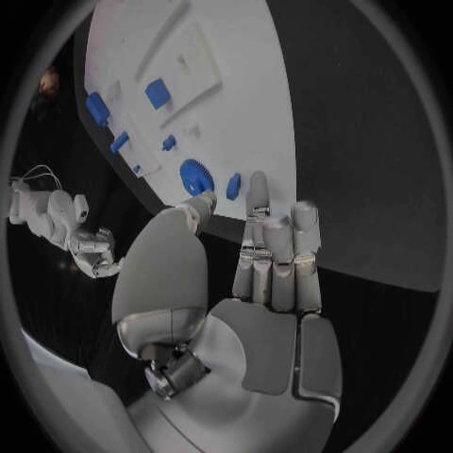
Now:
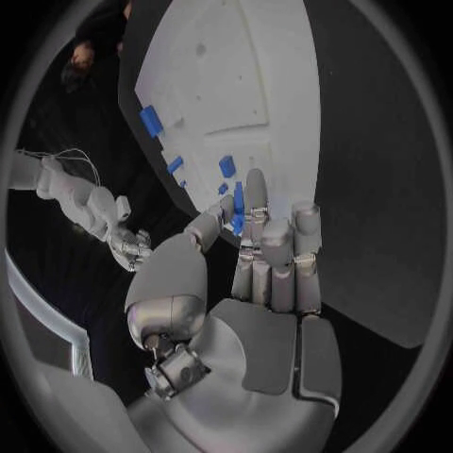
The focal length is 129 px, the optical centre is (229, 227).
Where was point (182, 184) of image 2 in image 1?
[136, 169]
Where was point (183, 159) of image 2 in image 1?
[128, 134]
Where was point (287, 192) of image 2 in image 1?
[226, 93]
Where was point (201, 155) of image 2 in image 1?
[139, 116]
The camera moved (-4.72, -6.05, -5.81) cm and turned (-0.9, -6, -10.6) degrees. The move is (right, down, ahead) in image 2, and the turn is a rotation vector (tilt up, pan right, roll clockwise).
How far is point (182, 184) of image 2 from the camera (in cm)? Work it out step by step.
In image 1: (136, 169)
Lens distortion: too large to triangulate
Depth by eye: about 31.9 cm
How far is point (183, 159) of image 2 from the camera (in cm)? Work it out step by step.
In image 1: (128, 134)
Lens distortion: too large to triangulate
Depth by eye: about 25.0 cm
